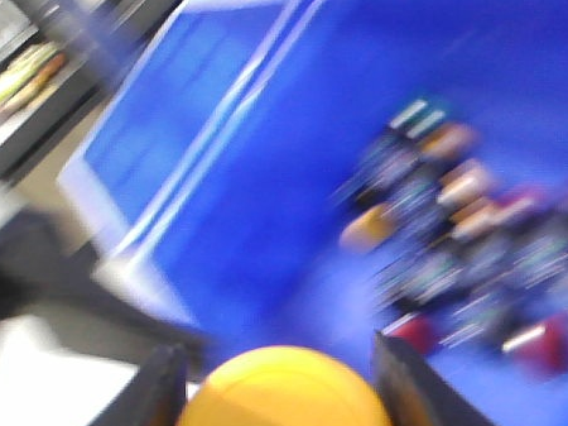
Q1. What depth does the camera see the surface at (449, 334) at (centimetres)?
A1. 45.1 cm.

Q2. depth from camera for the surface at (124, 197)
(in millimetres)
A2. 959 mm.

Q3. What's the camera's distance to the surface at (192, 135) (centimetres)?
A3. 98.3 cm.

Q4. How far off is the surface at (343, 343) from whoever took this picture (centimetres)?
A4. 55.4 cm.

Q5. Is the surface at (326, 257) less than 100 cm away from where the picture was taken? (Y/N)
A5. Y.

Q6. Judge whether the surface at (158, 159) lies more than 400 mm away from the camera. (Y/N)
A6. Y.

